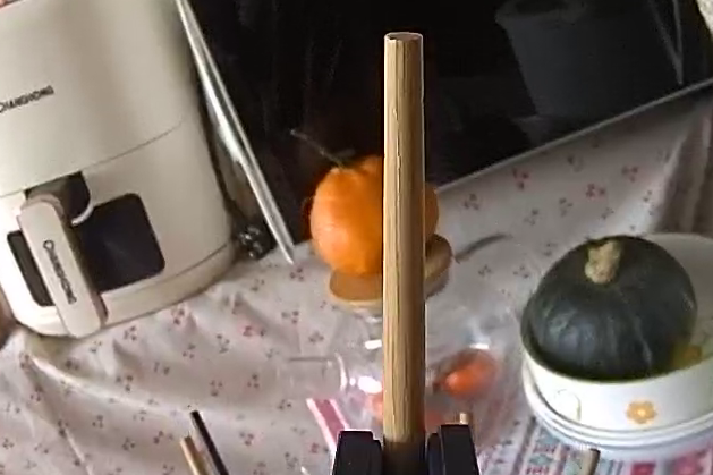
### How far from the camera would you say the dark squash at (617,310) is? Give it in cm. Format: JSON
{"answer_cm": 46.4}

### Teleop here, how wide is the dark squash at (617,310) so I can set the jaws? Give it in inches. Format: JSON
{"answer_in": 4.1}

